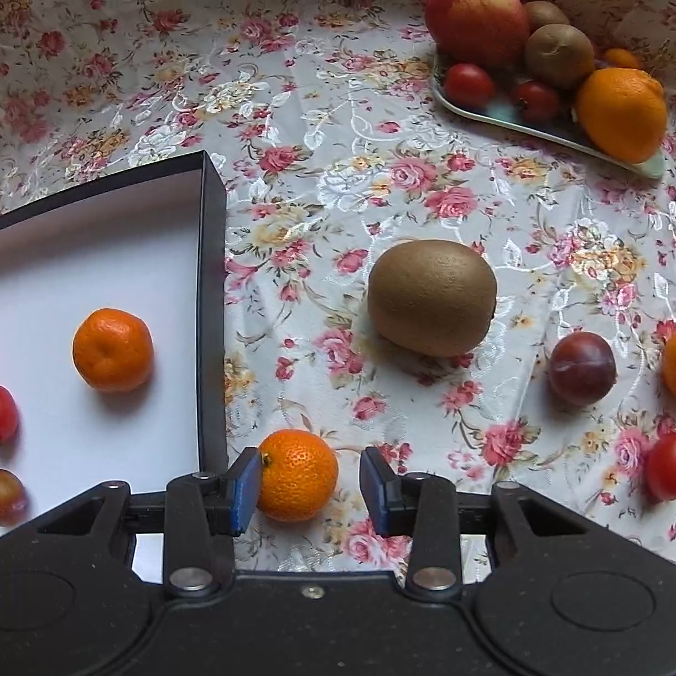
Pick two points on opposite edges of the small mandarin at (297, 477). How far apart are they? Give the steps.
Actual span ~ 3.7 cm
Edges: (297, 523), (299, 430)
Span in pixels = sqrt((299 - 297)**2 + (523 - 430)**2) = 93 px
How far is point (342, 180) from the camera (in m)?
0.223
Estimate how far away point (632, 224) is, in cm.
19.7
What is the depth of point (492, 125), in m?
0.225
